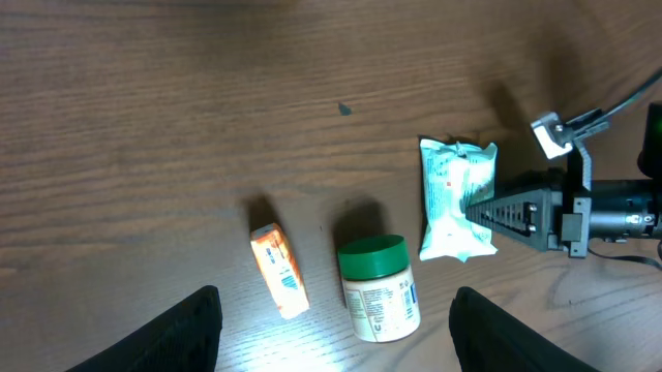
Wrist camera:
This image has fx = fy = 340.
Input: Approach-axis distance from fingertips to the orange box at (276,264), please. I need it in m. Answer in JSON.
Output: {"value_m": 0.151}
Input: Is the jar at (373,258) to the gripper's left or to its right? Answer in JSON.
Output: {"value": "right"}
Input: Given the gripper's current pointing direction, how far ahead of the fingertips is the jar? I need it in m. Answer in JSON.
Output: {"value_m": 0.164}
